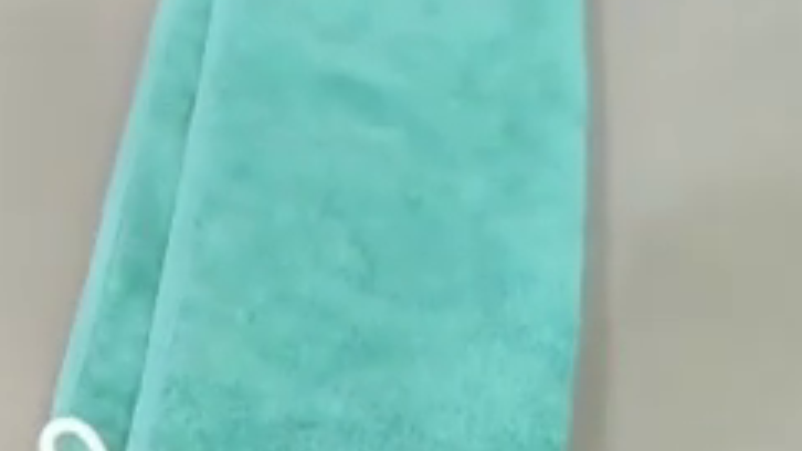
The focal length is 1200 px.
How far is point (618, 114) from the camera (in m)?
0.489
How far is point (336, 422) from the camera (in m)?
0.400
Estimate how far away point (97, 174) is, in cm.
45.1
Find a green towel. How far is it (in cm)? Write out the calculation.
Pixel: (329, 313)
Edges: (129, 125), (585, 185)
Apparent size = √((585 − 129)² + (185 − 125)²) = 460 px
True size ≈ 17.8 cm
Distance = focal length × true size ÷ apparent size = 1200 × 17.8 ÷ 460 = 46.4 cm
